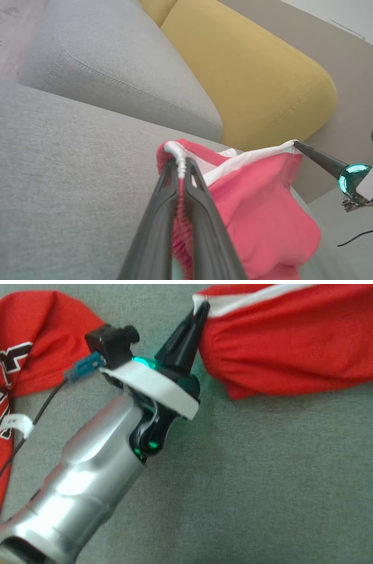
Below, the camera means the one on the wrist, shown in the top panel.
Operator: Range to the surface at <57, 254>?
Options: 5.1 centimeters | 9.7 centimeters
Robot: 9.7 centimeters
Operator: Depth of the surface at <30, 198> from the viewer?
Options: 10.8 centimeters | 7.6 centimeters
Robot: 10.8 centimeters
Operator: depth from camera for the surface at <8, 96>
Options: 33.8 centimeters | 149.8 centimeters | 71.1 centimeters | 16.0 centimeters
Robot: 16.0 centimeters
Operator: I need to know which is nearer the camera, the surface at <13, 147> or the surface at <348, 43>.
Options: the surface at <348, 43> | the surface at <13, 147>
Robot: the surface at <13, 147>
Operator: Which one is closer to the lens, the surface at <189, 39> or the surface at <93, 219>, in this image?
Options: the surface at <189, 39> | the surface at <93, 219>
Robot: the surface at <93, 219>
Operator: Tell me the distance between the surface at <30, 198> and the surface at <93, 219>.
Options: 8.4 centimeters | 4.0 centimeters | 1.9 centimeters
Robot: 4.0 centimeters
